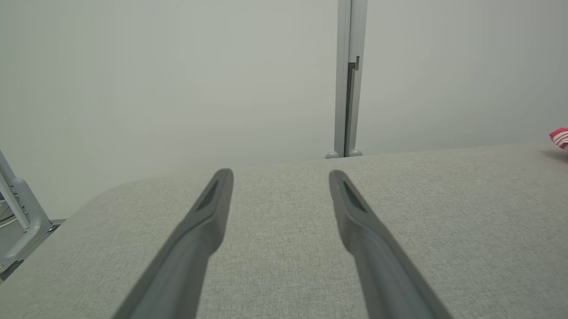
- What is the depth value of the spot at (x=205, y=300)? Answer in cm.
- Around 22 cm.
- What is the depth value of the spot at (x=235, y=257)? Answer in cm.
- Approximately 26 cm.
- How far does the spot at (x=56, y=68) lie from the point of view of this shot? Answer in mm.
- I'd say 639 mm.
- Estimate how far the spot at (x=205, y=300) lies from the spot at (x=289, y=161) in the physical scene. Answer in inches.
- Looks like 22 in.
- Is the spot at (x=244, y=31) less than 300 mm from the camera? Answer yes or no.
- No
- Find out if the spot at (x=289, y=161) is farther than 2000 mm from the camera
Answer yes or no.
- No
